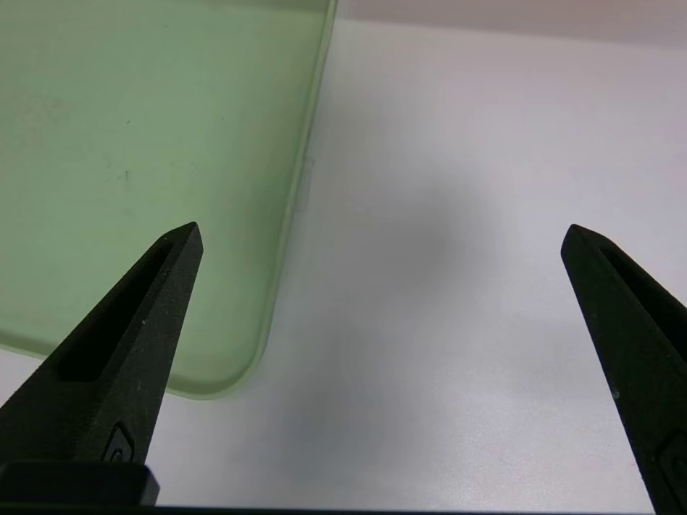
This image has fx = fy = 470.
I need to know if the point at (43,245) is closer than 200 mm to the camera.
Options: Yes | No
No
Please determine how far apart the point at (435,446) and the point at (277,292) are.
Options: 62 mm | 116 mm
116 mm
What depth would a depth sensor at the camera report for the point at (435,446)?
Options: 240 mm | 357 mm
240 mm
The point at (315,443) and the point at (168,337): which one is nearer to the camera?
Options: the point at (315,443) | the point at (168,337)
the point at (168,337)
How far is the point at (244,166) from where the picture was taken?
Options: 388 mm | 271 mm | 189 mm | 555 mm
271 mm
Please report the distance between the lens and the point at (464,38).
Options: 263 mm | 546 mm | 1137 mm | 2365 mm
263 mm
How far is the point at (277,292) from where the picture was taken?
Options: 140 mm | 262 mm | 75 mm
262 mm
